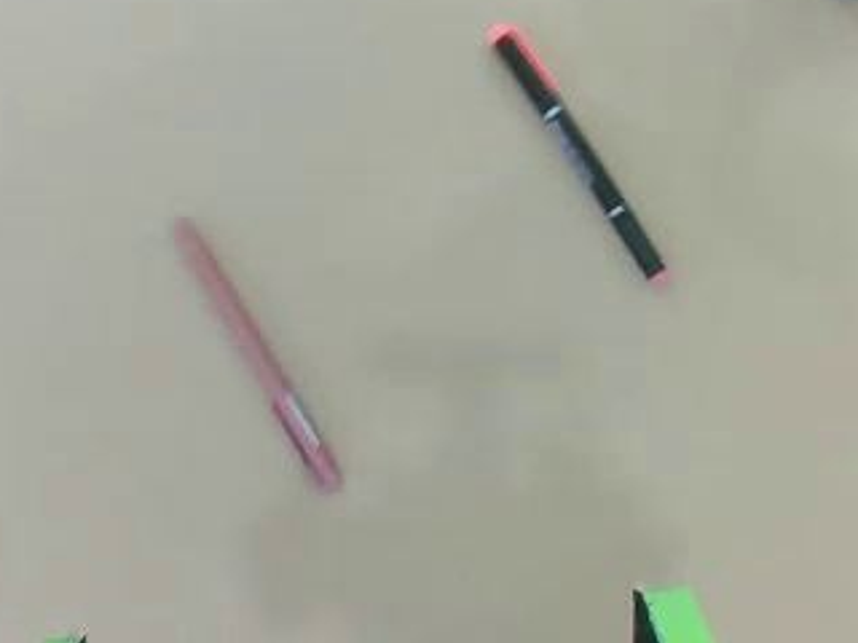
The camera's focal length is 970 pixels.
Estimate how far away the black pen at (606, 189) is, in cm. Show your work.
True size ≈ 13.7 cm
Endpoints: (499, 28), (667, 280)
Size in pixels = √((667 - 499)² + (280 - 28)²) = 303 px
Depth = focal length · true size / size in pixels = 970 · 13.7 / 303 = 43.9 cm
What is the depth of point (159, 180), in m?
0.452
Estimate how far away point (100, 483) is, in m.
0.448
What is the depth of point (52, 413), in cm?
45.4
